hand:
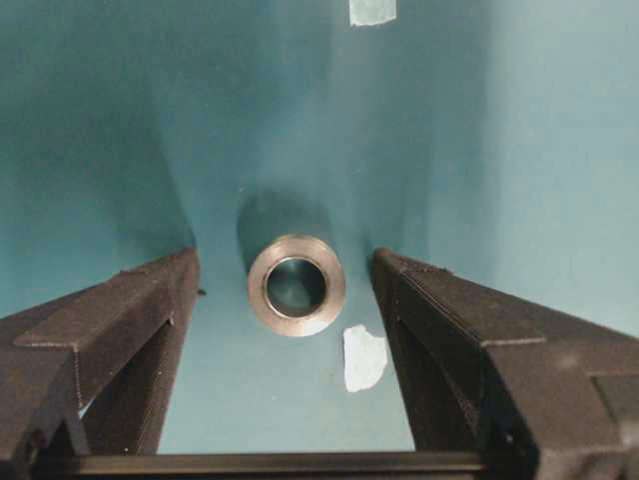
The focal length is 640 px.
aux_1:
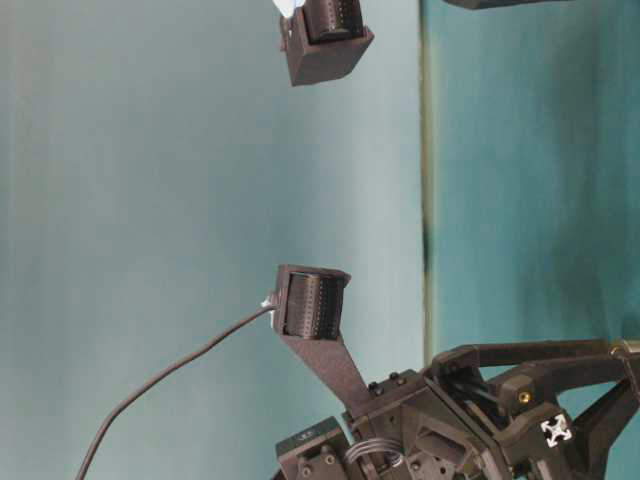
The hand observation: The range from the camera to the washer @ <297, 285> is sixteen centimetres.
